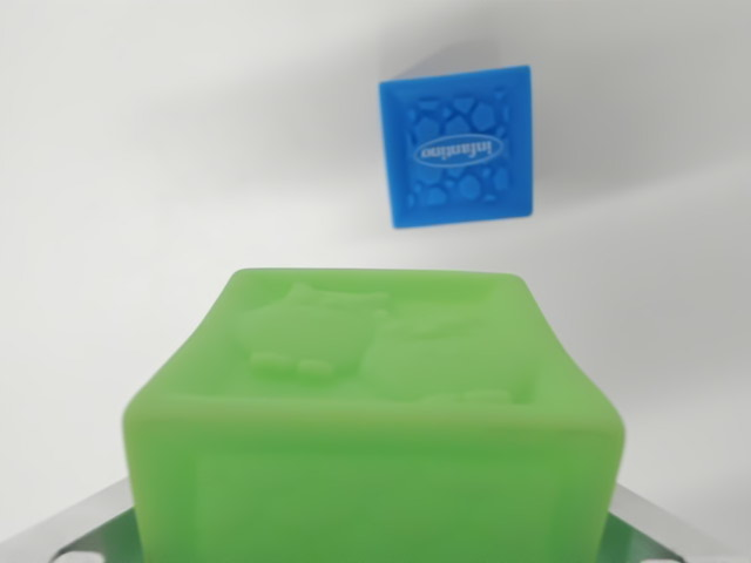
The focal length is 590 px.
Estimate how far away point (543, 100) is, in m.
0.262
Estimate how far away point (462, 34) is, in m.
0.255
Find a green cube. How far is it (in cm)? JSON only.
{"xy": [283, 469], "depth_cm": 6.9}
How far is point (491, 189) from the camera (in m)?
0.226
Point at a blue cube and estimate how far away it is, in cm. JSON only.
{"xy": [458, 129], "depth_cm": 21.9}
